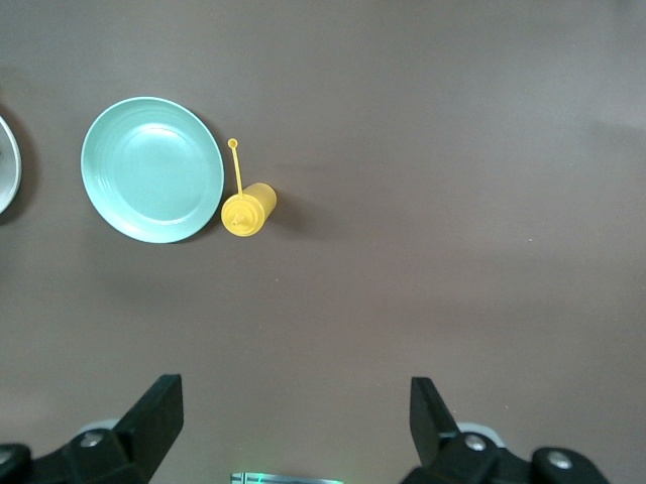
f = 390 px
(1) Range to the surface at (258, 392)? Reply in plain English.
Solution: Around 25.2 inches.
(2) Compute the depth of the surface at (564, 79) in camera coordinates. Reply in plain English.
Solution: Looks like 20.5 inches.
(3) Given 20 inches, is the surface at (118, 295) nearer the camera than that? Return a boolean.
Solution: False
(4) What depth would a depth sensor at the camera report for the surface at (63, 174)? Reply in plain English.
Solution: Estimated at 22.2 inches.
